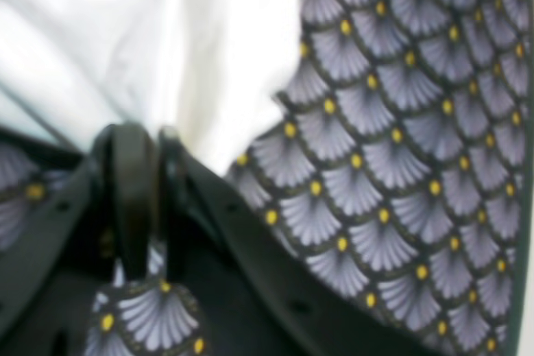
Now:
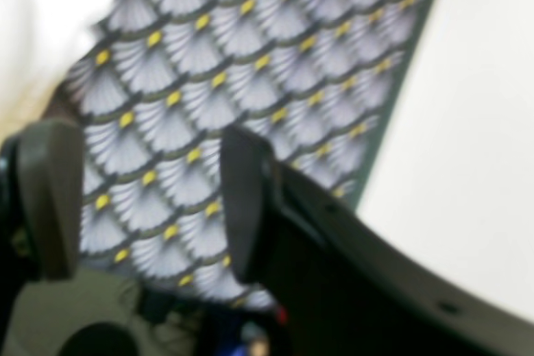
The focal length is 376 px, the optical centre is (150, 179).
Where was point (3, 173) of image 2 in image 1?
on the gripper
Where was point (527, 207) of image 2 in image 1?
out of view
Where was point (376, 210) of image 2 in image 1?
out of view
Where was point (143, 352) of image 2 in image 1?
out of view
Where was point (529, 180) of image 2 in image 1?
out of view
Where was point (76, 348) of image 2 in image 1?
out of view
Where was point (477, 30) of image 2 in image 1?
out of view
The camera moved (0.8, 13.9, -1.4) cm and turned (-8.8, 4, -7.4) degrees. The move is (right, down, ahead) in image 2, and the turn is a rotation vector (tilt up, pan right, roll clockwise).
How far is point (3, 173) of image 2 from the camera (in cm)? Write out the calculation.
Match in image 1: it moves with the camera, so can't triangulate
Estimated depth ≈ 7.9 cm
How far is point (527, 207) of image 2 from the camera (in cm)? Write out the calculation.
Match in image 1: out of view, so can't triangulate
Estimated depth ≈ 27.8 cm
